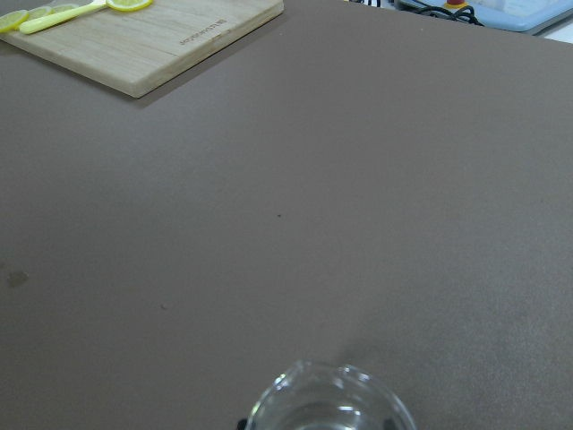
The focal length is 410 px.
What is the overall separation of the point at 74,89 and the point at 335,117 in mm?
289

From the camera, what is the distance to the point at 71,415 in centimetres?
20.5

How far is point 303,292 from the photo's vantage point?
0.793 feet

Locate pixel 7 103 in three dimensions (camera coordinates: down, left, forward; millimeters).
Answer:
(-117, 298, 439)

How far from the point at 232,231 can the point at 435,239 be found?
13.2cm

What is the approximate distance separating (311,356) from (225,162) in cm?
17.6

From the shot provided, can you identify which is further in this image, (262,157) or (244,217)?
(262,157)

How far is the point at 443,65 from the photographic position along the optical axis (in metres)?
0.402

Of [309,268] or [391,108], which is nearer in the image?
[309,268]

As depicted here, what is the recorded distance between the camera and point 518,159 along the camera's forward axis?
302mm

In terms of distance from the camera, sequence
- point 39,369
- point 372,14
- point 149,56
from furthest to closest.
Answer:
point 372,14 → point 149,56 → point 39,369

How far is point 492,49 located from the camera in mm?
415

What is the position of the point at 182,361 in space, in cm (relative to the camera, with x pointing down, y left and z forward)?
(7.8, 5.6, 22.0)

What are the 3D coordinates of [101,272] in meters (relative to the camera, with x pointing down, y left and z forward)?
(0.038, 0.120, 0.267)

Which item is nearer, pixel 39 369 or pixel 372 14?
pixel 39 369

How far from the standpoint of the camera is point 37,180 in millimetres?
341

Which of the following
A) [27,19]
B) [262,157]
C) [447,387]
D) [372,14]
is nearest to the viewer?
[447,387]

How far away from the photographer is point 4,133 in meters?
0.396

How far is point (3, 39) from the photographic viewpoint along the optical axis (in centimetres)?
55.1

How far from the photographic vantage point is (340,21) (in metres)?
0.498

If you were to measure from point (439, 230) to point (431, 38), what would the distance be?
27.3 cm

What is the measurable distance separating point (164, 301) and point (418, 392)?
0.148 meters

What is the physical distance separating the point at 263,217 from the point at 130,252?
0.302 feet
